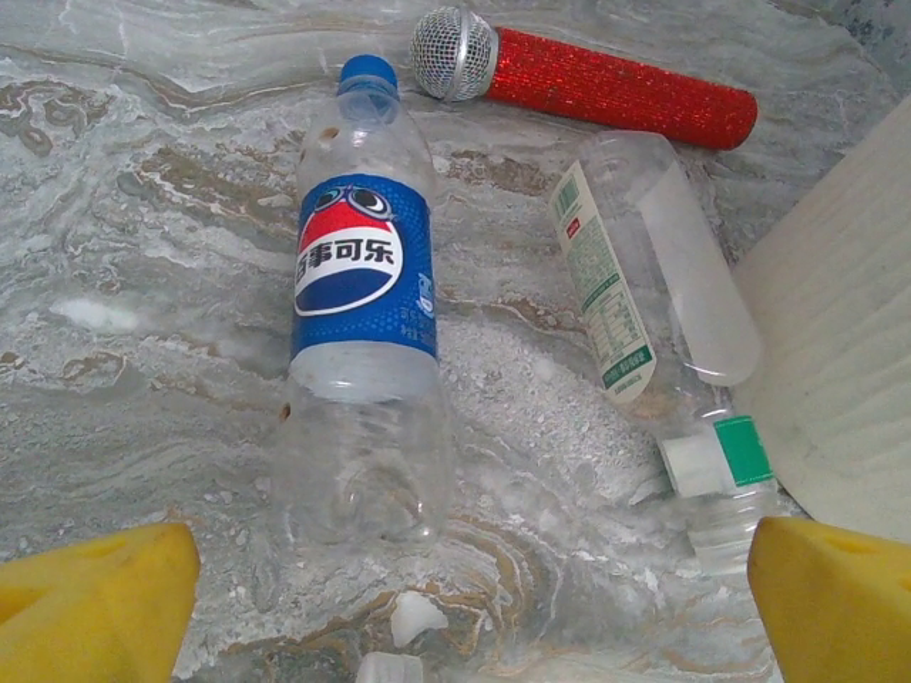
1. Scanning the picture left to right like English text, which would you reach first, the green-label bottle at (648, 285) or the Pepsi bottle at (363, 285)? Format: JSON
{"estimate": "the Pepsi bottle"}
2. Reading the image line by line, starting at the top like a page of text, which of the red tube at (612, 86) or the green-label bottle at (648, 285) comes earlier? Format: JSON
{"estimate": "the red tube"}
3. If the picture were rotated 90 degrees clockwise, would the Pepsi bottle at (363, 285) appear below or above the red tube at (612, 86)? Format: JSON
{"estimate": "above"}
